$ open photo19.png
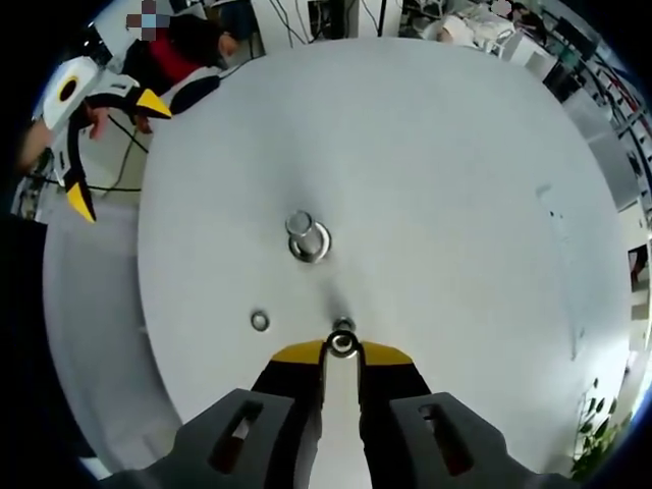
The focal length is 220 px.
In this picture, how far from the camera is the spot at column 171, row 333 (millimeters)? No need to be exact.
around 181 millimeters
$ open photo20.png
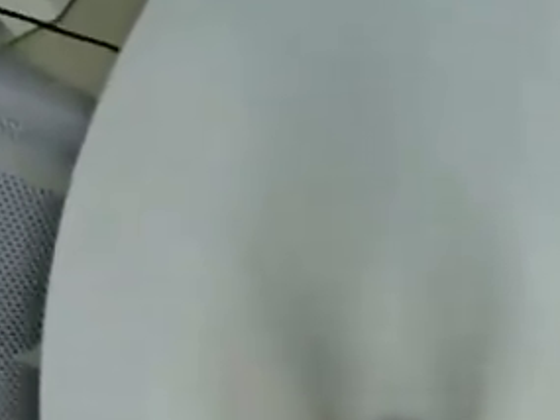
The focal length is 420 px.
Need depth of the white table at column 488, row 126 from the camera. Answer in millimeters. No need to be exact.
around 134 millimeters
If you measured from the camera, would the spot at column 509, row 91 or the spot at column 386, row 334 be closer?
the spot at column 386, row 334
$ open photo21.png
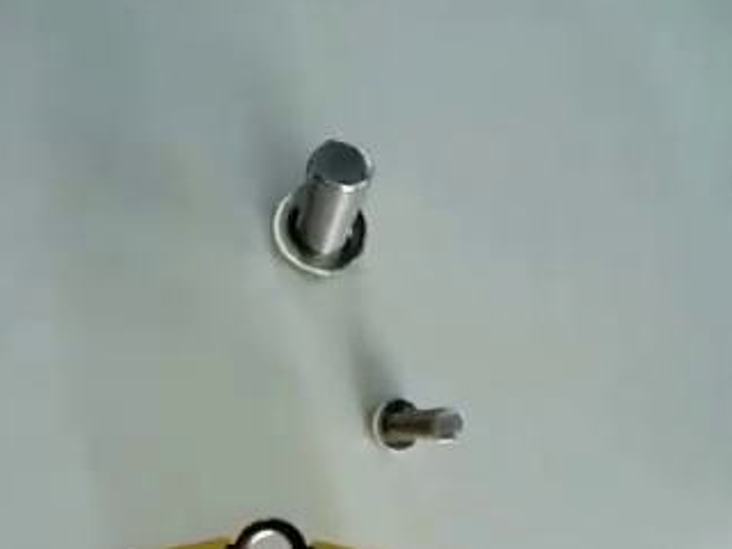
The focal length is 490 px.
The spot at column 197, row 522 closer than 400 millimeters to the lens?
yep
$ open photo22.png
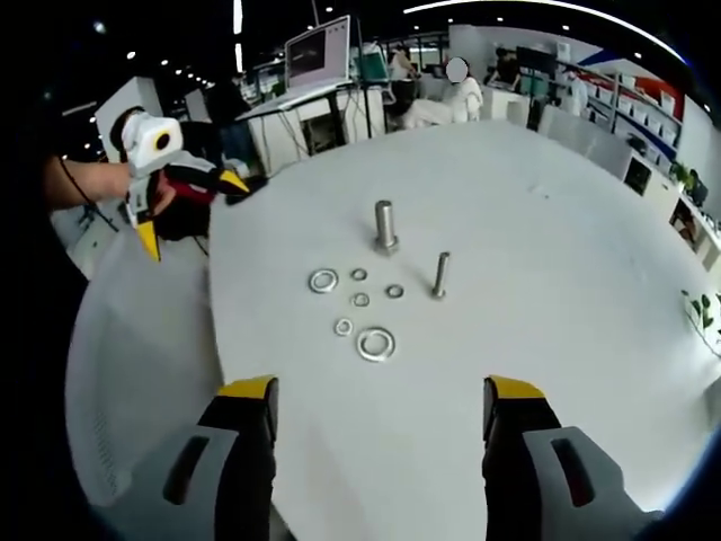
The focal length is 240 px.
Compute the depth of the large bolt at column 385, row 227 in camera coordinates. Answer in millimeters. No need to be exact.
around 261 millimeters
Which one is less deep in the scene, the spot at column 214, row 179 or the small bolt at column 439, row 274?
the small bolt at column 439, row 274
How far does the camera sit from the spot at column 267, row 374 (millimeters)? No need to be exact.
around 203 millimeters
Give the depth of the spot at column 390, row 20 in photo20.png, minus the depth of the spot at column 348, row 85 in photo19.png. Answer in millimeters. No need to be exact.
-83 millimeters
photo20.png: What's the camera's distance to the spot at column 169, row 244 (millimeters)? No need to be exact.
around 149 millimeters
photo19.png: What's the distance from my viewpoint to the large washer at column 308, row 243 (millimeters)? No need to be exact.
around 150 millimeters
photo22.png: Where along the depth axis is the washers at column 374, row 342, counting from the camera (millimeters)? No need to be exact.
around 217 millimeters
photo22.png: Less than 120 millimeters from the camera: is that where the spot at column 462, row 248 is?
nope
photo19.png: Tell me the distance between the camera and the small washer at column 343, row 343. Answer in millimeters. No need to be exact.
around 128 millimeters
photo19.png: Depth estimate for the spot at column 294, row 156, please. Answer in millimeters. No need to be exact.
around 219 millimeters
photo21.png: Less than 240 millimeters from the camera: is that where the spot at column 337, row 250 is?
yep
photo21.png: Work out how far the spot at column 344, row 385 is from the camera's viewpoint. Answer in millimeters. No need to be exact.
around 181 millimeters
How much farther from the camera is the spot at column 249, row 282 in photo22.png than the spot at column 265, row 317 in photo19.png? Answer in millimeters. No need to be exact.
104 millimeters
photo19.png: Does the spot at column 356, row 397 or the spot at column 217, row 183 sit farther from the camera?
the spot at column 217, row 183
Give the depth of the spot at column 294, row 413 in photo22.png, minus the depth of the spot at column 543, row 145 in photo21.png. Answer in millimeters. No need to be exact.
-65 millimeters
